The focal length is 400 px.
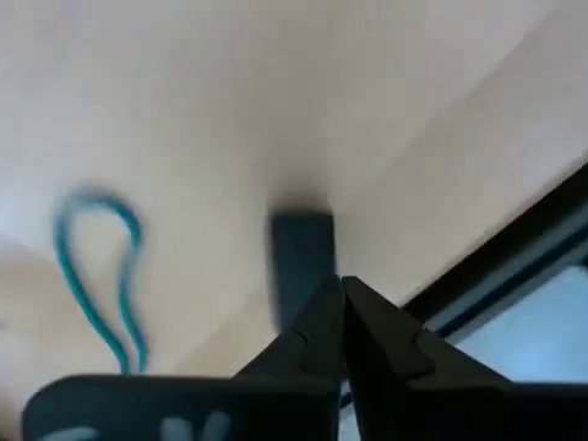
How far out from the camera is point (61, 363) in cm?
15.2

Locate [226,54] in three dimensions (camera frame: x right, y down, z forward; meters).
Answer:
(-0.017, -0.041, 0.098)

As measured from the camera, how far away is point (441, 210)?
0.404ft

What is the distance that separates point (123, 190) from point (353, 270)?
0.251 ft

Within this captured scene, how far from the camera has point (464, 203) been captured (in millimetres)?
122

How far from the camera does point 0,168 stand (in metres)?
0.11

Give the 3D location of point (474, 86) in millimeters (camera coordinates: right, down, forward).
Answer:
(47, -35, 104)

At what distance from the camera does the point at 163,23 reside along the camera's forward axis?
95mm

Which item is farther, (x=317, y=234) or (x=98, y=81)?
(x=317, y=234)

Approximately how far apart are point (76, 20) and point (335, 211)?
0.08m

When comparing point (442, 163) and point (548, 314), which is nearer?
point (442, 163)

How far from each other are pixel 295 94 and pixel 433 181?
1.89 inches

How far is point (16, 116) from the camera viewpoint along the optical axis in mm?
104

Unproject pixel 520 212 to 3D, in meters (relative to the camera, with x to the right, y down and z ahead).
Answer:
(0.071, -0.002, 0.125)

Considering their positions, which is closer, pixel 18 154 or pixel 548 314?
pixel 18 154

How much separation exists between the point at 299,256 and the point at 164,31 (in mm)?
74

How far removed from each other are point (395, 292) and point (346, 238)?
1.17 inches

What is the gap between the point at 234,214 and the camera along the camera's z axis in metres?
0.12

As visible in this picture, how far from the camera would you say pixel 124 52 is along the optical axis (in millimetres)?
97

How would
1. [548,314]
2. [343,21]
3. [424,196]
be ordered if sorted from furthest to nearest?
[548,314] > [424,196] > [343,21]

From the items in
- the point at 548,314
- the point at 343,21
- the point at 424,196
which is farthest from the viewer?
the point at 548,314

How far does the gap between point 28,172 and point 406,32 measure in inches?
4.30

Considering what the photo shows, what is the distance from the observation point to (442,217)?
0.408 ft
